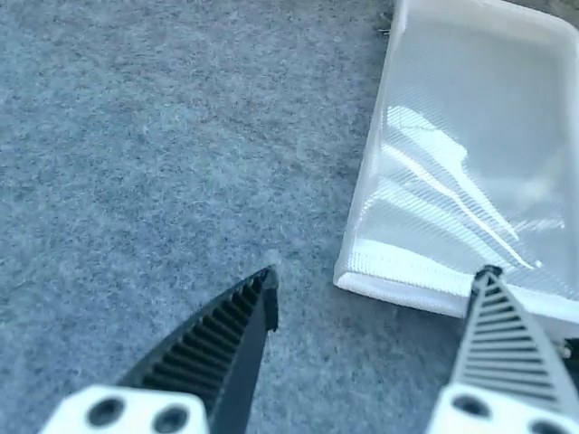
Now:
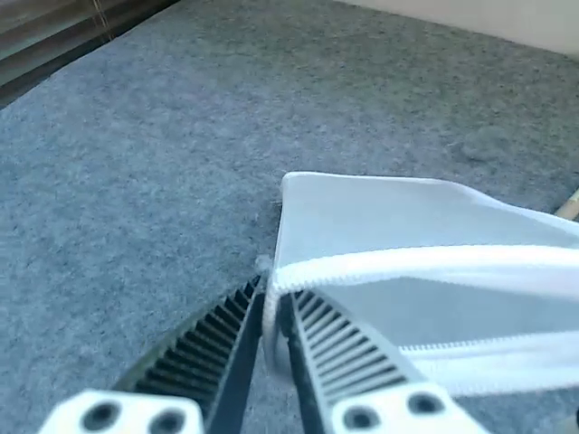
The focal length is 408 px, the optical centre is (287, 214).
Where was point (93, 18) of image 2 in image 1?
out of view
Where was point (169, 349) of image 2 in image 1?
on the gripper
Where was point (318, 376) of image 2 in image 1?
on the gripper
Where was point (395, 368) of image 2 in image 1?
on the gripper
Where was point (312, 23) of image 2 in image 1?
out of view
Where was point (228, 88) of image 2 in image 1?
out of view
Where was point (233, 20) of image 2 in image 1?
out of view
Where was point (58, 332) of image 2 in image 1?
out of view
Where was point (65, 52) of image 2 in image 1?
out of view
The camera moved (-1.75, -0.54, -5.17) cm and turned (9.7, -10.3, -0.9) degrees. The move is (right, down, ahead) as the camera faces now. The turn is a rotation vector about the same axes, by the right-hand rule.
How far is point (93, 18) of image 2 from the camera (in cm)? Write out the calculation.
Match in image 1: out of view, so can't triangulate
Depth by eye: about 50.2 cm
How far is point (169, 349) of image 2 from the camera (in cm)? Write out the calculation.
Match in image 1: it moves with the camera, so can't triangulate
Depth by eye: about 8.8 cm
